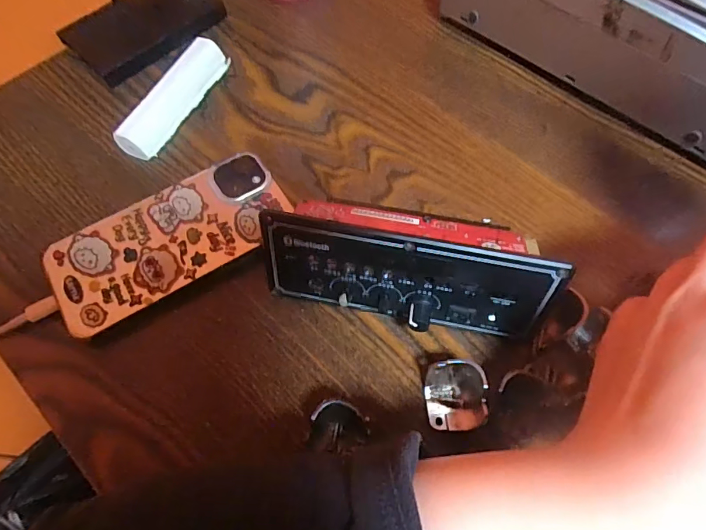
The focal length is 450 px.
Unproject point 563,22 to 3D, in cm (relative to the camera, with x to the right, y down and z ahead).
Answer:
(14.2, -16.3, 30.6)

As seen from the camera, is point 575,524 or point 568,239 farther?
point 568,239

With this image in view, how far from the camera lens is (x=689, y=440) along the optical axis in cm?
13.6

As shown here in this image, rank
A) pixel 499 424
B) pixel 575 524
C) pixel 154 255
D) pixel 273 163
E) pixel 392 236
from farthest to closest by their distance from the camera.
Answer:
1. pixel 273 163
2. pixel 154 255
3. pixel 499 424
4. pixel 392 236
5. pixel 575 524

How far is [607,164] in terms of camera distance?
0.31m

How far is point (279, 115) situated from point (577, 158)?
21.3 cm

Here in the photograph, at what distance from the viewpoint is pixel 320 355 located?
25.7 cm

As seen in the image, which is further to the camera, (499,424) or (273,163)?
(273,163)

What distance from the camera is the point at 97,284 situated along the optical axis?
259mm

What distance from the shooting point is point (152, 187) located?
298mm

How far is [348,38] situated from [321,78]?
2.03 inches

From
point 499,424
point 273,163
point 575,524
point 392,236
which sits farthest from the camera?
point 273,163

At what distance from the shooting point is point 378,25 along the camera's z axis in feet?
1.24

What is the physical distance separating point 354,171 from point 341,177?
0.01 m

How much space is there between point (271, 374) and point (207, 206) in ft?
0.37

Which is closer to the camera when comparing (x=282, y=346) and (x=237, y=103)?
(x=282, y=346)

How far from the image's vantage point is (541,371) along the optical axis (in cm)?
25.0

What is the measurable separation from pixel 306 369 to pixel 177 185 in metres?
0.14

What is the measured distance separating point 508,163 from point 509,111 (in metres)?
0.05

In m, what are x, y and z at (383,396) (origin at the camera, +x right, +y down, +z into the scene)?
(0.016, 0.071, 0.248)

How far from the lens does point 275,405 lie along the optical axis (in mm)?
244

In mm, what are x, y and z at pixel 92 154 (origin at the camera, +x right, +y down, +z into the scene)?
(-177, -75, 309)

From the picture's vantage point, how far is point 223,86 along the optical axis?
34.0cm
